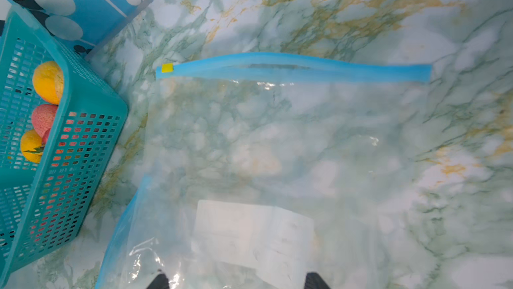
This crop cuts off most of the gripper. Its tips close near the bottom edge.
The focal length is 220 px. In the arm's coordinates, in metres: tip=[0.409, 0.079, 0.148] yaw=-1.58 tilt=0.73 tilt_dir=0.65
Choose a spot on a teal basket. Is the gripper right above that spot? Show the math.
Teal basket: pixel (31, 200)
Spot straight below the gripper: (299, 230)
Error right in the picture: about -0.329 m
Error up in the picture: about 0.016 m
Picture right, in the arm's axes = (cos(yaw), sin(yaw)) = (cos(-1.58), sin(-1.58)) = (-0.009, -1.000)
Picture up, in the arm's axes = (-sin(yaw), cos(yaw)) = (1.000, -0.009)
Move = error right * picture right + error up * picture up = -0.329 * (-0.009, -1.000) + 0.016 * (1.000, -0.009) = (0.019, 0.329) m
Target = tip + move = (0.409, 0.079) + (0.019, 0.329) = (0.428, 0.408) m
Length of the move = sqrt(0.019^2 + 0.329^2) = 0.330 m
Lined up (within 0.02 m)? 0.330 >= 0.02, so no
